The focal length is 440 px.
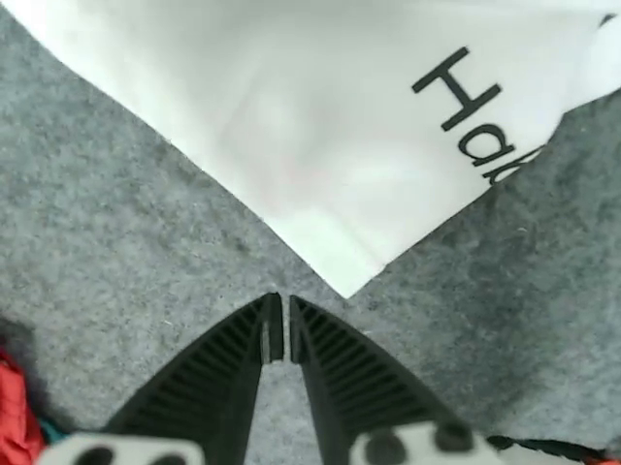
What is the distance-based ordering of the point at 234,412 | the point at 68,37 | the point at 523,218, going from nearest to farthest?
the point at 234,412 → the point at 68,37 → the point at 523,218

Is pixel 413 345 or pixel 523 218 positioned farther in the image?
pixel 413 345

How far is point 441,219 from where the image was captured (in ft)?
0.548

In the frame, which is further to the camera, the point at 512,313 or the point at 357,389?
the point at 512,313

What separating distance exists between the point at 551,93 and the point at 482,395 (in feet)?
0.468

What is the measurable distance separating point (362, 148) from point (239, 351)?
83mm

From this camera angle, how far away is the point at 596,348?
20.5 centimetres

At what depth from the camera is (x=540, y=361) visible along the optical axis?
0.678 ft

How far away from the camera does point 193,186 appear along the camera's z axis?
15.5cm

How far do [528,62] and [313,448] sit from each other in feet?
0.645

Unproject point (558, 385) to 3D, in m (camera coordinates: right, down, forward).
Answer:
(0.122, 0.074, 0.215)

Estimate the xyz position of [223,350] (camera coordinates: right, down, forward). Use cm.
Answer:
(-2.0, 2.8, 10.4)

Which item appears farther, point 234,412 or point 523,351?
point 523,351

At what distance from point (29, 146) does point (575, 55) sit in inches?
7.11

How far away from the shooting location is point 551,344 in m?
0.202

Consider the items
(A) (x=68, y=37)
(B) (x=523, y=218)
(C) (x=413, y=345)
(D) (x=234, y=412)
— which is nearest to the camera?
(D) (x=234, y=412)

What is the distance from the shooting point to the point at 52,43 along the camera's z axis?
132 mm

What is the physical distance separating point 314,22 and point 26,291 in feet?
0.476

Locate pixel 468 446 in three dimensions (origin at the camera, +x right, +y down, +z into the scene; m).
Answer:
(0.026, 0.035, 0.073)

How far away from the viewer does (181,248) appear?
167 mm

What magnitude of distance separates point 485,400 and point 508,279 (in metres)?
0.071

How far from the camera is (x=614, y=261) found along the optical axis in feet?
0.595

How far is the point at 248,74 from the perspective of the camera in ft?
0.455
